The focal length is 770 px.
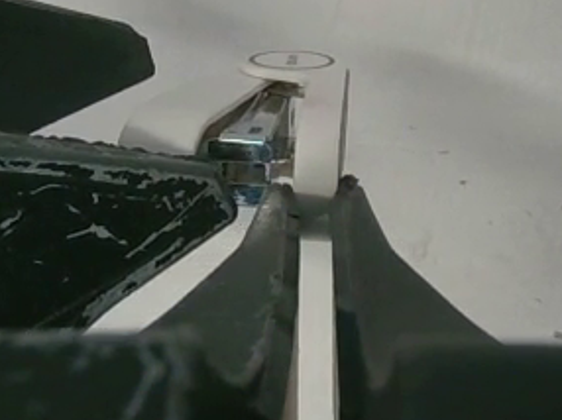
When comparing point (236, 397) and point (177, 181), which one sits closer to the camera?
point (236, 397)

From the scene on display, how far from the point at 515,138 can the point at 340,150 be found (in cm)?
11.8

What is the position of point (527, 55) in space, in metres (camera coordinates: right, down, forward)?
(0.079, -0.049, 0.236)

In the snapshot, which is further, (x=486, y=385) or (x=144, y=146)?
(x=144, y=146)

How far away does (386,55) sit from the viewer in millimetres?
265

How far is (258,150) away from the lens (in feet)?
0.47

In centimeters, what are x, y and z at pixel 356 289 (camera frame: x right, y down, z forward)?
(0.9, 1.0, 9.5)

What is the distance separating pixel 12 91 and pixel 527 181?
156 mm

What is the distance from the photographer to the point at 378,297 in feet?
0.30

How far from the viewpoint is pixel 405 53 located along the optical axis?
26.1 cm

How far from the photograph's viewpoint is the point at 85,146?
13.0cm

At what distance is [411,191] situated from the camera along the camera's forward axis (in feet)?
0.86

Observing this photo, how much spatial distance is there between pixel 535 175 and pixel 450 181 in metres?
0.03

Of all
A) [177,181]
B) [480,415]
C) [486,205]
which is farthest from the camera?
[486,205]

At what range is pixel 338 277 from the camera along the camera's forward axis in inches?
3.93

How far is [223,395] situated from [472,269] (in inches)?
8.67

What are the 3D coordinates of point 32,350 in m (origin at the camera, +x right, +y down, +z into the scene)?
(-0.011, 0.006, 0.036)

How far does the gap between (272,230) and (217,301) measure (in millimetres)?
28

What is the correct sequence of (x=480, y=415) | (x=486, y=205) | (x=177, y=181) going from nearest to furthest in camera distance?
(x=480, y=415) → (x=177, y=181) → (x=486, y=205)

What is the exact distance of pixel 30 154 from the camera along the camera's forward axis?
0.12 metres

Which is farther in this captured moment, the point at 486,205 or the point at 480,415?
the point at 486,205

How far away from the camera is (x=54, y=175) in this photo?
0.12 metres

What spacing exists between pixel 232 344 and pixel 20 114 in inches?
6.14
